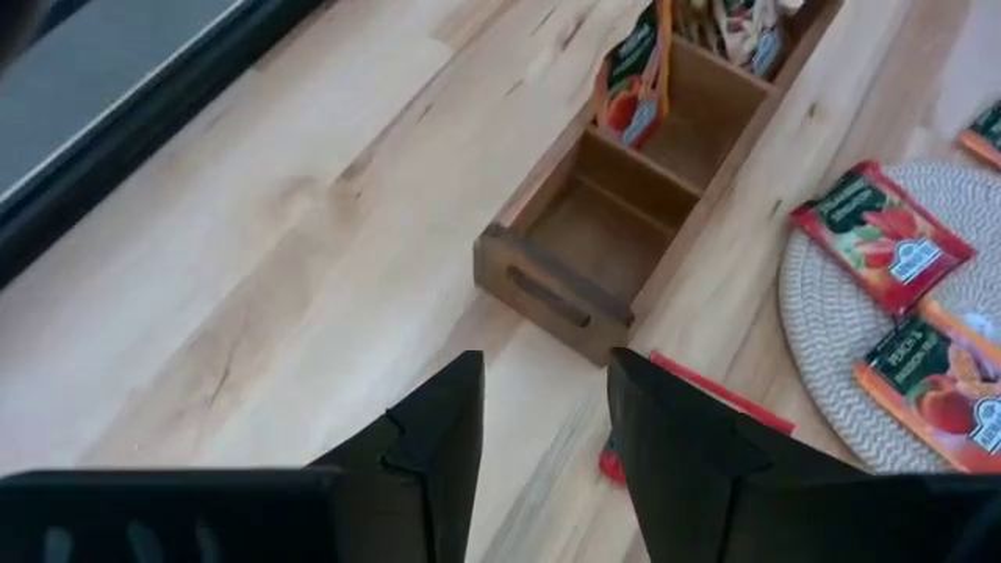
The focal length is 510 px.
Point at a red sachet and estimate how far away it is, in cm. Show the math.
Pixel: (878, 232)
Edge pixels: (833, 186), (934, 284)
Apparent size = sqrt((934 - 833)^2 + (284 - 186)^2) = 141 px
Real size: about 7.0 cm
Distance from the camera = focal length * real size / apparent size = 510 * 7.0 / 141 = 25.3 cm
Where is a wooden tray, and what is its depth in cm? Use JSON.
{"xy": [585, 241], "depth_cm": 26.5}
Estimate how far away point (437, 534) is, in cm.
6.4
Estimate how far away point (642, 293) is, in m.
0.21
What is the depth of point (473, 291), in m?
0.26
